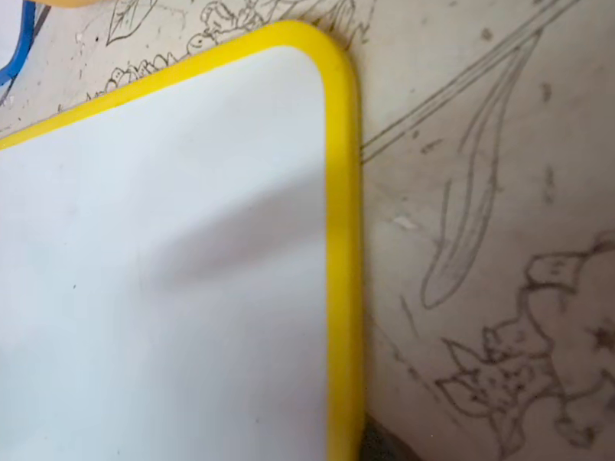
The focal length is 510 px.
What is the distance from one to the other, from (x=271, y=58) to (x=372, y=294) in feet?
0.190

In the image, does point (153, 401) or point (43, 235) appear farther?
point (43, 235)

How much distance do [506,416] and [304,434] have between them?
0.040m

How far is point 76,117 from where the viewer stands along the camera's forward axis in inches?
7.48

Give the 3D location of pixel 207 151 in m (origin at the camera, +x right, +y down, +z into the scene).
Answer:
(-0.027, -0.020, 0.142)

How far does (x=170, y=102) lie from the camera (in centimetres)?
15.2

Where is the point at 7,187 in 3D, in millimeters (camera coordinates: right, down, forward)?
(-146, -18, 227)

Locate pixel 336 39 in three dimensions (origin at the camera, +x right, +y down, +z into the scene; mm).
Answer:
(6, -41, 122)

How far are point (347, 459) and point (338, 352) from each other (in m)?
0.019

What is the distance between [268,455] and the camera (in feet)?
0.413

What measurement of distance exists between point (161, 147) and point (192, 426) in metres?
0.075

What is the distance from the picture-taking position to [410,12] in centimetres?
11.3

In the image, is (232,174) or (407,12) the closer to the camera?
(407,12)

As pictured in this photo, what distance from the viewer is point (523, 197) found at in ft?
0.328

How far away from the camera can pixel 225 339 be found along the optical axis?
0.442ft

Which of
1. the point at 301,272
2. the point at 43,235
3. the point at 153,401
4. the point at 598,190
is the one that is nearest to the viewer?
the point at 598,190

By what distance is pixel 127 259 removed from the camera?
15.9 centimetres

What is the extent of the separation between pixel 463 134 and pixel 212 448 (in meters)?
0.090

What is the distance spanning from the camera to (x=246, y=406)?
0.130 m

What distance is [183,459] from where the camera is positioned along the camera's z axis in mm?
140

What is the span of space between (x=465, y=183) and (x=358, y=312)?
3.1 centimetres

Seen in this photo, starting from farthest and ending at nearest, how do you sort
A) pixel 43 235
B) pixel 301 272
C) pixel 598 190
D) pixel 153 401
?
pixel 43 235 → pixel 153 401 → pixel 301 272 → pixel 598 190
